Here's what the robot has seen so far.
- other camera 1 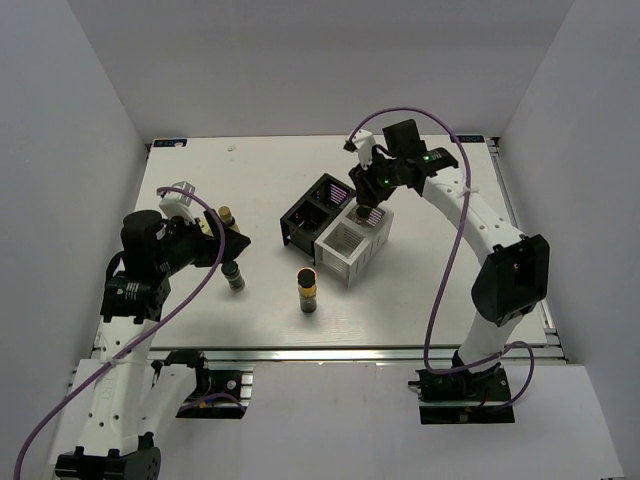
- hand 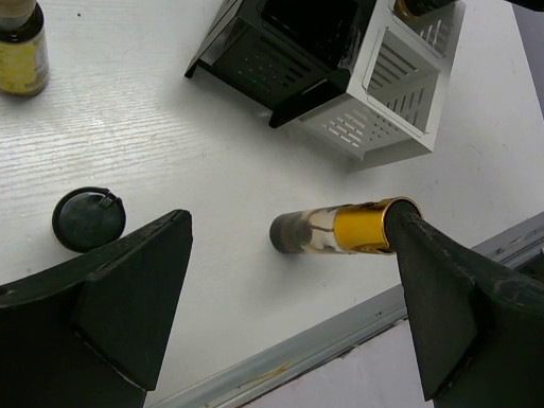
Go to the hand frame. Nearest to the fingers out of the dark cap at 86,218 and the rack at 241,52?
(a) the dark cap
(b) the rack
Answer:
(a)
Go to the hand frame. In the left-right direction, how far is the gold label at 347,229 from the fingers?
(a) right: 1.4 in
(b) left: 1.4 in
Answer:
(a)
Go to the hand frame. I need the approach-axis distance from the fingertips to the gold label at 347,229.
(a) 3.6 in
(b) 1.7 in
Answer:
(a)
